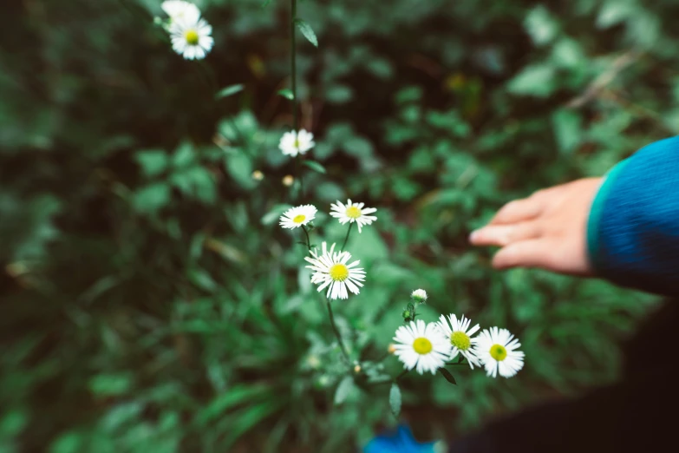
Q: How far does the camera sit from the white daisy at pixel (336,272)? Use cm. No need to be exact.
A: 21 cm
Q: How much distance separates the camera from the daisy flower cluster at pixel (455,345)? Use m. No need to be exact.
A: 0.20 m
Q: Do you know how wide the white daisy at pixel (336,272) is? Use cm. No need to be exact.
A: 2 cm
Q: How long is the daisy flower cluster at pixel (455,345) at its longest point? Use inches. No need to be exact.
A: 2 in
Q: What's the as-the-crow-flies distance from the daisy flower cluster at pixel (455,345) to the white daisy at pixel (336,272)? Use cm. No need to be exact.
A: 6 cm
